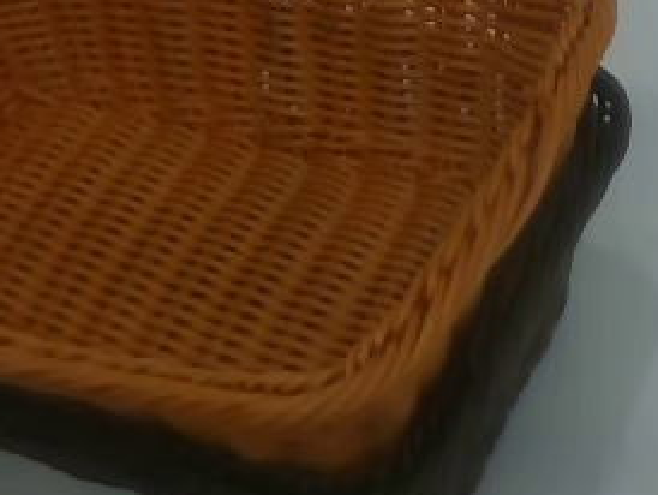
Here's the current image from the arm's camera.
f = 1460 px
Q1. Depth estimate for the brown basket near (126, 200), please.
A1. about 21.2 in

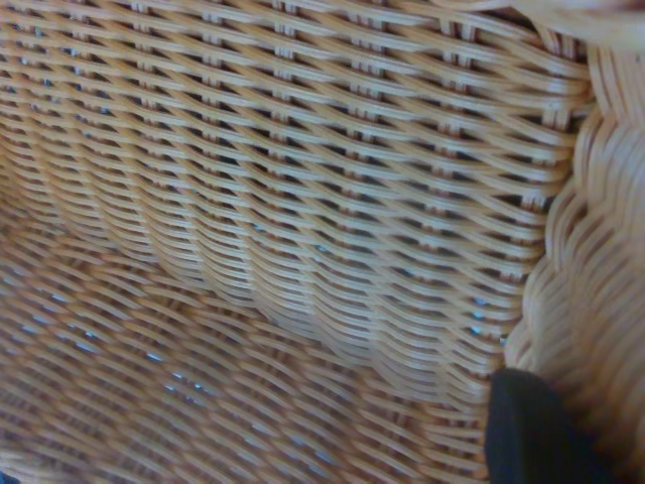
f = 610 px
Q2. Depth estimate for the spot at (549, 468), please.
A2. about 3.4 in

